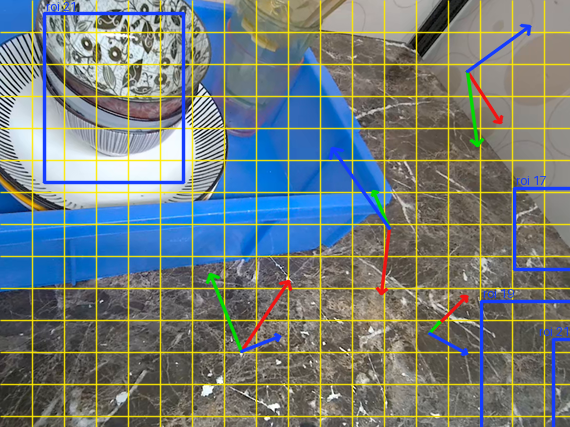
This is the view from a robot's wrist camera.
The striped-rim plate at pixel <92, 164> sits 0.276 m from the camera.
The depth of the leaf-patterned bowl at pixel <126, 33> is 0.282 m.
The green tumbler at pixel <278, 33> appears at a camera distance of 0.335 m.
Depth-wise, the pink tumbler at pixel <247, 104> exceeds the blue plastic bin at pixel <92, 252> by 0.164 m.
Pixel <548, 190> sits 0.717 m from the camera.
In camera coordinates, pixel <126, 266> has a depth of 0.258 m.
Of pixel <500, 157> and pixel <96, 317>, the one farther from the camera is pixel <500, 157>.
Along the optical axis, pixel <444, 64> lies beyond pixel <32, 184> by 0.625 m.
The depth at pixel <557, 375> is 0.456 m.
